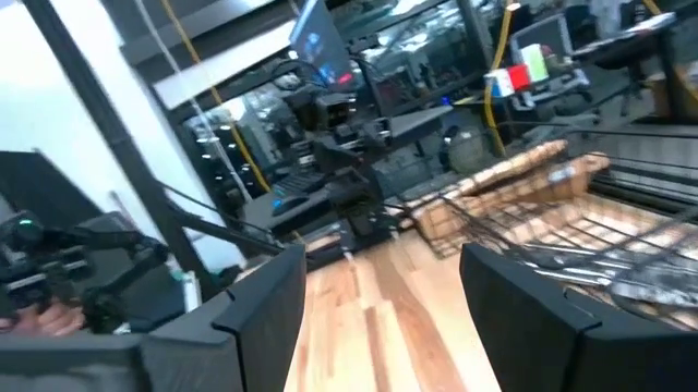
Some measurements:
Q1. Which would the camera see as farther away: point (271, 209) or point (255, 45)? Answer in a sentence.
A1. That would be point (255, 45).

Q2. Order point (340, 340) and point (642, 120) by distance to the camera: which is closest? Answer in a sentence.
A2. The nearer one is point (340, 340).

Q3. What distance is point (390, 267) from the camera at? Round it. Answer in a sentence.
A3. It's 0.6 meters away.

